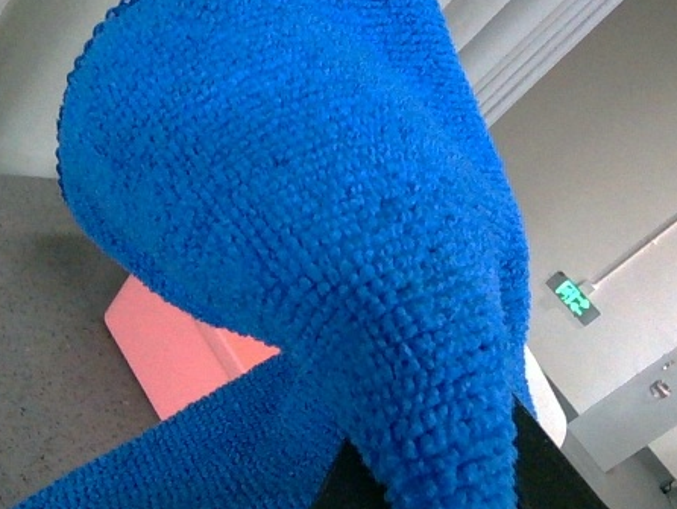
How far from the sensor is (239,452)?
0.12 metres

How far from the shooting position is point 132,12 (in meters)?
0.10

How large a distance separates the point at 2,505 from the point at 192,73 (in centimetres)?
35.6

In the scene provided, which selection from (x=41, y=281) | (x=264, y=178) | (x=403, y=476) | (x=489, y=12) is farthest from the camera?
(x=489, y=12)

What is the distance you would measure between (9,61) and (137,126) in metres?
0.47

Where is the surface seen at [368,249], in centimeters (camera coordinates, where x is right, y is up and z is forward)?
(0.4, 0.1, 7.7)

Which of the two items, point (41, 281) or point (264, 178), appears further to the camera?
point (41, 281)

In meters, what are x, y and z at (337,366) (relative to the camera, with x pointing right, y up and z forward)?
(0.000, -0.014, 0.076)

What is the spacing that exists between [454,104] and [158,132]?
0.06m

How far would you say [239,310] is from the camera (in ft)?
0.29

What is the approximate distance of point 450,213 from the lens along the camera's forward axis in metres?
0.08

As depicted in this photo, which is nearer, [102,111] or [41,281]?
[102,111]

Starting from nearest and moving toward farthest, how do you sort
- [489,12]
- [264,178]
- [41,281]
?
[264,178] → [41,281] → [489,12]

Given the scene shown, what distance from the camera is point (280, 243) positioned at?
0.08m

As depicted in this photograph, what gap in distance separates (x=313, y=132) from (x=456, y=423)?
0.152 feet

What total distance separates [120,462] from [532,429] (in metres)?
0.09

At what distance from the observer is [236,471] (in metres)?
0.12

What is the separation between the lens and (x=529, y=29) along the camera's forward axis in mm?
1051

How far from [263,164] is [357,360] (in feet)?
0.11

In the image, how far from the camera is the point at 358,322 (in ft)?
0.24

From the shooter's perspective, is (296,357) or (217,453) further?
(217,453)

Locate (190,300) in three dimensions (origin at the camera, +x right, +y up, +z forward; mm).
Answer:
(-24, -7, 102)

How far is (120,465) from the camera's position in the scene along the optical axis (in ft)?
0.41
